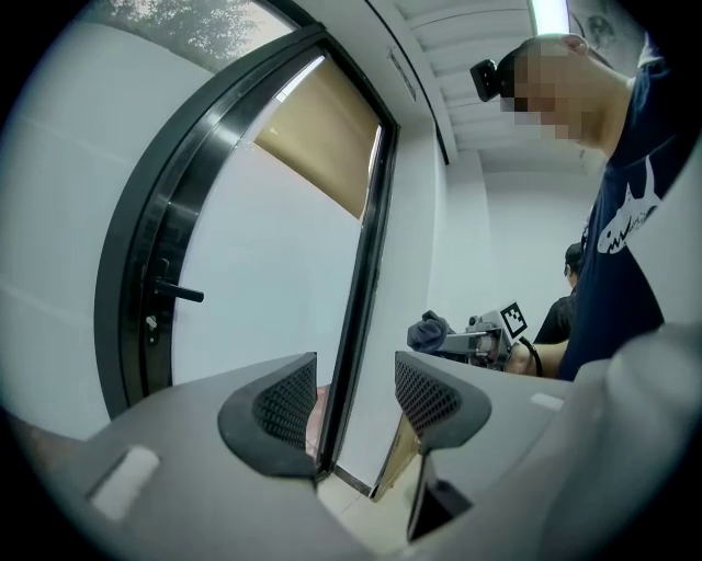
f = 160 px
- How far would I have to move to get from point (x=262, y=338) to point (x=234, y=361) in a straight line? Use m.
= 0.114
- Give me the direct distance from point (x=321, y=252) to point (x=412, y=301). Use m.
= 0.488
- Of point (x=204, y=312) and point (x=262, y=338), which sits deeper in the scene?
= point (x=262, y=338)
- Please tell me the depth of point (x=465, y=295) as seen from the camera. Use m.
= 1.125
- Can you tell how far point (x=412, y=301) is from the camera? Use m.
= 0.777
